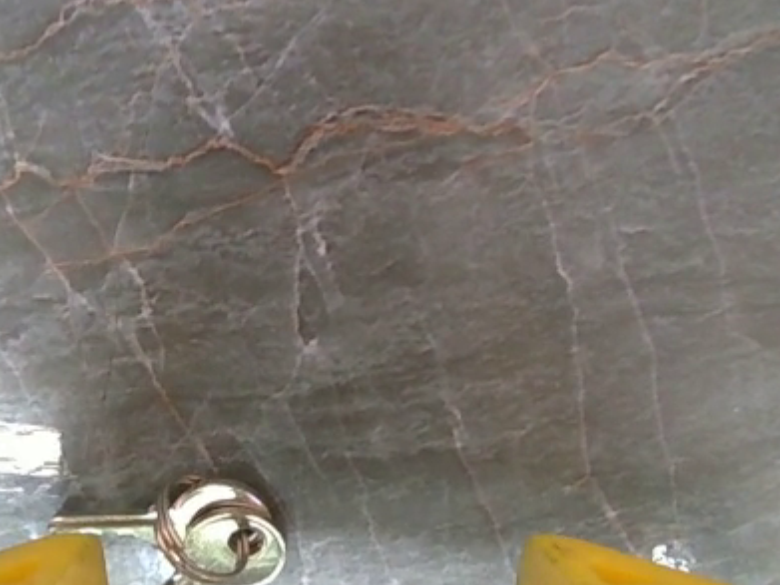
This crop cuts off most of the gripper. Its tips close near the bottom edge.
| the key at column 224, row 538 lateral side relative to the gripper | left |
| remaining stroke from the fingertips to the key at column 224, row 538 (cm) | 1.3 |
